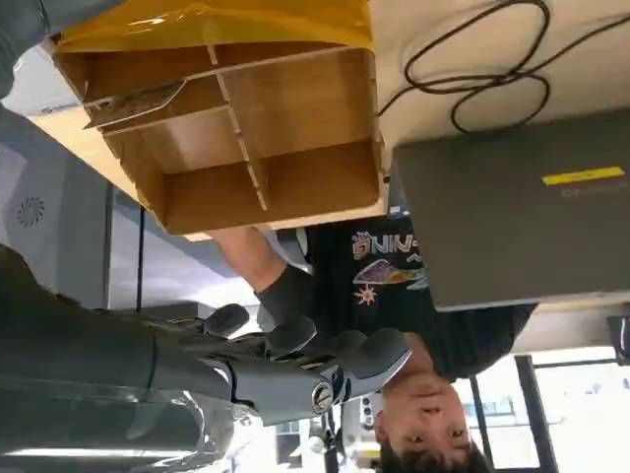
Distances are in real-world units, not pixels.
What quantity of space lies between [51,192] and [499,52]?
1.21 meters

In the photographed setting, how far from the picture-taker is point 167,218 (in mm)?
376

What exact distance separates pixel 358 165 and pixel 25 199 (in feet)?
3.93

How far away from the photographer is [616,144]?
0.47m

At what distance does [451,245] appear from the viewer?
41.9 cm

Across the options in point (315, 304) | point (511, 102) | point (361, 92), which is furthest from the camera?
point (315, 304)

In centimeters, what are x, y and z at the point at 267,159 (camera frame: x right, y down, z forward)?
(-4.4, -6.9, 38.0)

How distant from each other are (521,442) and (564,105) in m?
5.83

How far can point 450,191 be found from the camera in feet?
1.54

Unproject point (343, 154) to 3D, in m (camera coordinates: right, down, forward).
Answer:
(0.023, -0.071, 0.374)

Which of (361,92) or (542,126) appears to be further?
(542,126)

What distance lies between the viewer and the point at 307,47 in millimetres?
264

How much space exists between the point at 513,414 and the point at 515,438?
0.868 feet

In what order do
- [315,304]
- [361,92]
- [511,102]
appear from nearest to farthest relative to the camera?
[361,92]
[511,102]
[315,304]

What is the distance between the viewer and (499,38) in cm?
39.6

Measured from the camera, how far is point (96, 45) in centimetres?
24.8

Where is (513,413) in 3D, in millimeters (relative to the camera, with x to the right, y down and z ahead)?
(2396, 2153, 5338)

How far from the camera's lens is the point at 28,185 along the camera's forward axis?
1.19 metres

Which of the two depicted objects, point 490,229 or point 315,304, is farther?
point 315,304

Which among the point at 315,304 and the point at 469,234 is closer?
the point at 469,234

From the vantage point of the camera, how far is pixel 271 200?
36.6 cm

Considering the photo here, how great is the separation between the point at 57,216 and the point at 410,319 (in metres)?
0.99

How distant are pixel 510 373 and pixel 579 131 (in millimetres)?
5742
